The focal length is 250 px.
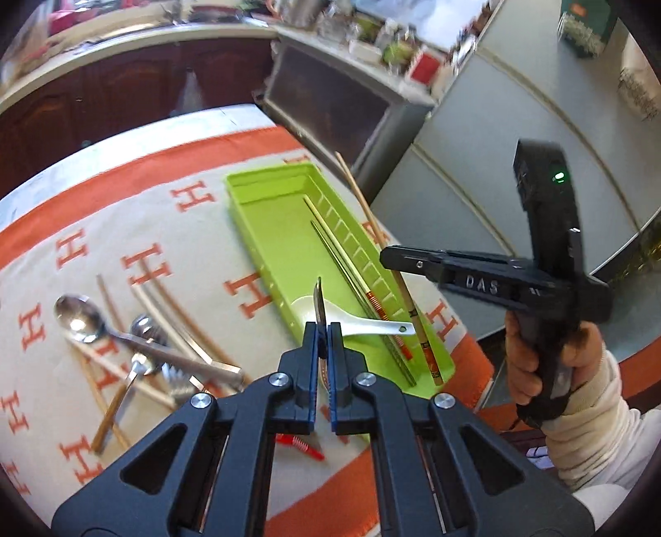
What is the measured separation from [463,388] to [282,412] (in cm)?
29.5

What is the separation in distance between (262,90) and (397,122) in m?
0.66

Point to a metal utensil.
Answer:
(318, 304)

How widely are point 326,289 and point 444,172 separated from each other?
49.1cm

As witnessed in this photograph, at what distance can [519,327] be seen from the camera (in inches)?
5.29

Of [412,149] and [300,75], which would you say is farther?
[300,75]

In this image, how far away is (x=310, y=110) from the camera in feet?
2.53

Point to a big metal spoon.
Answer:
(83, 320)

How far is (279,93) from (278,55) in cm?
17.1

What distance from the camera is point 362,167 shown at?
28.52 inches

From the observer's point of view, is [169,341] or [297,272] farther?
[297,272]

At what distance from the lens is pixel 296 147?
1.304ft

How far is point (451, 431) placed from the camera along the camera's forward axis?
5.1 cm

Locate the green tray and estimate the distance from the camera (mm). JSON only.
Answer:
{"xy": [269, 223], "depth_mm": 293}

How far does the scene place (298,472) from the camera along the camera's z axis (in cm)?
16.3

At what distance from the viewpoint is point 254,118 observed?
1.389ft

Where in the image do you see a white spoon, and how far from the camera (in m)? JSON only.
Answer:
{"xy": [355, 324], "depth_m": 0.242}

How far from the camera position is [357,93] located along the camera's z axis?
0.62m

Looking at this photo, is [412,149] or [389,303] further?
[412,149]

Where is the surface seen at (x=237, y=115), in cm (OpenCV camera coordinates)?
(-16.5, -27.6, 41.2)

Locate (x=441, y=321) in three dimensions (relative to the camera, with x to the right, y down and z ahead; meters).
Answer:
(0.154, 0.080, 0.301)
